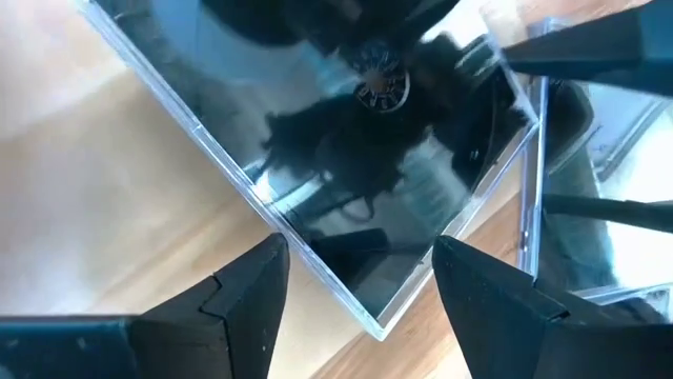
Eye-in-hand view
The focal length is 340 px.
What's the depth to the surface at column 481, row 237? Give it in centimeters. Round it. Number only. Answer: 19
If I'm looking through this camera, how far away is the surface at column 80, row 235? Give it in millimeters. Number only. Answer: 117
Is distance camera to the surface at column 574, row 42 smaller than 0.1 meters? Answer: no
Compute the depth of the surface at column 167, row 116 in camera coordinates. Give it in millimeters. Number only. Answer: 125
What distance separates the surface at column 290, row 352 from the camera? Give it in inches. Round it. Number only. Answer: 6
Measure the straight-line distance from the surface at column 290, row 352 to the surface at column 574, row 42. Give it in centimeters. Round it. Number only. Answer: 19
